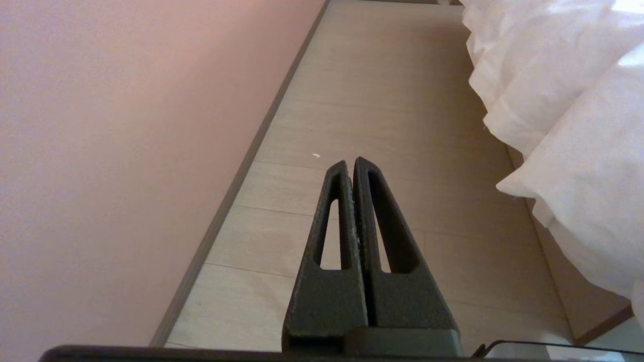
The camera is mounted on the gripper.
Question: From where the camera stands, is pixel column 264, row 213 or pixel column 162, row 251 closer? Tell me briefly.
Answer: Pixel column 162, row 251 is closer.

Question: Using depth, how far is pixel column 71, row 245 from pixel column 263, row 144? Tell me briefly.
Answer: Straight line: 765 millimeters.

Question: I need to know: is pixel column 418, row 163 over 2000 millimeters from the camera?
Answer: No

